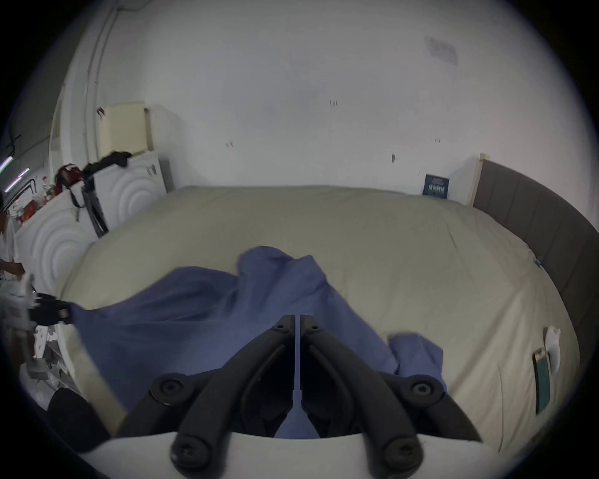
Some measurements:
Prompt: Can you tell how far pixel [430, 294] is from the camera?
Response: Approx. 281 mm

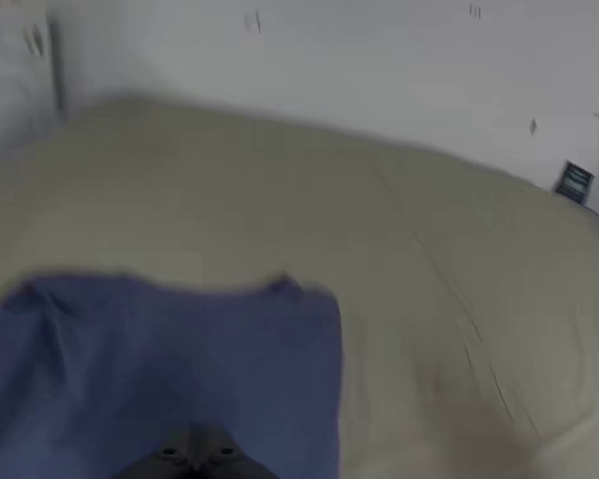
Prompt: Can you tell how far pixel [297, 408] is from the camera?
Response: Approx. 289 mm

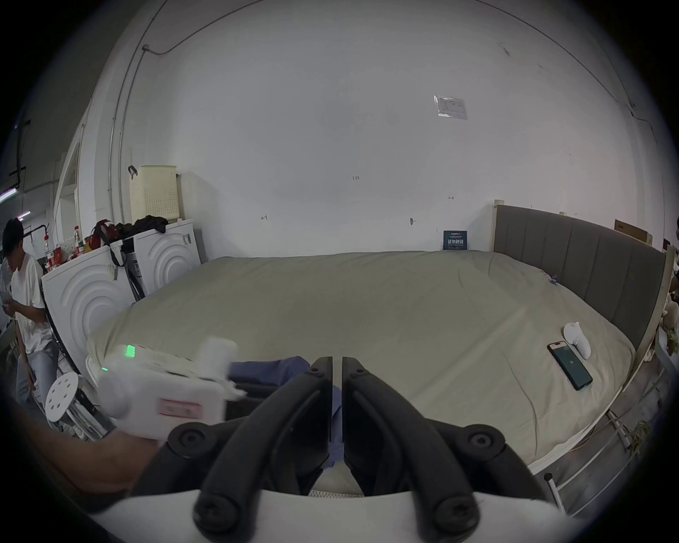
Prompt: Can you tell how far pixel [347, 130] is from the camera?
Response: Approx. 1055 mm

